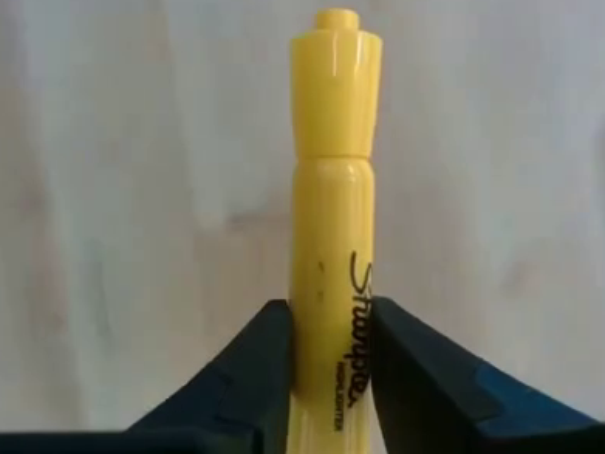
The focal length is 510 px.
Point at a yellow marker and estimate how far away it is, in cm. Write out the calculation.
Position in the image: (330, 197)
Edge pixels: (290, 265), (372, 267)
Span in pixels = √((372 - 290)² + (267 - 265)²) = 82 px
Physical span ≈ 1.5 cm
Distance = focal length × physical span / span in pixels = 510 × 1.5 / 82 = 9.3 cm
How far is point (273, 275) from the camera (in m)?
0.152
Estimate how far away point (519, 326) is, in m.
0.153
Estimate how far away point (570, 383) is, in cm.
15.3
